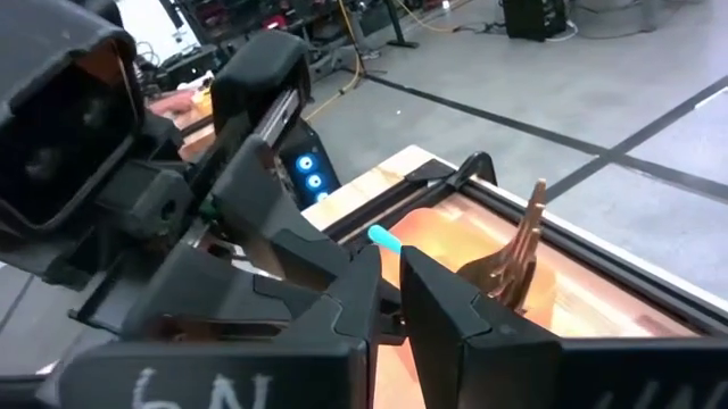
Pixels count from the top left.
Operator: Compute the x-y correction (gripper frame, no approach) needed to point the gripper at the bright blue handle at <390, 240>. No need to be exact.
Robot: Go 1 inch to the right and 5 inches down.
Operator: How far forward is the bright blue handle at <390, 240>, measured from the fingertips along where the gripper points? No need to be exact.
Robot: Roughly 11 inches ahead of the tips.
